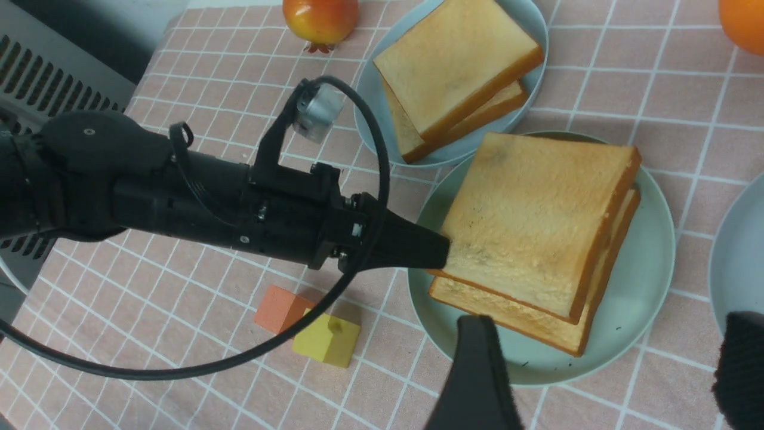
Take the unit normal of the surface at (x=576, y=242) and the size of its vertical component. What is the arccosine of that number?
1 deg

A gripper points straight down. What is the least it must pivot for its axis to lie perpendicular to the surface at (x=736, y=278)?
20 deg

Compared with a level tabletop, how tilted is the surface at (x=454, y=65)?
4 deg

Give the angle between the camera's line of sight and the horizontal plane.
50 deg

